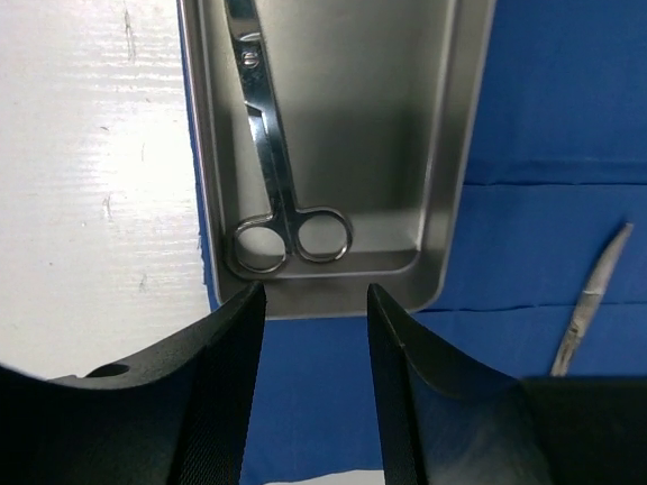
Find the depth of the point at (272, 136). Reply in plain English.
From where the picture was taken, the point at (272, 136) is about 17 cm away.

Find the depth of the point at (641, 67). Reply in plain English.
From where the picture was taken, the point at (641, 67) is about 16 cm away.

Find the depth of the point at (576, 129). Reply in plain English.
From where the picture was taken, the point at (576, 129) is about 17 cm away.

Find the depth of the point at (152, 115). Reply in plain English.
From where the picture was taken, the point at (152, 115) is about 16 cm away.

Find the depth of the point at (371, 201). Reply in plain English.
From where the picture was taken, the point at (371, 201) is about 18 cm away.

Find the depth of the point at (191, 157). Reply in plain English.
From where the picture was taken, the point at (191, 157) is about 17 cm away.

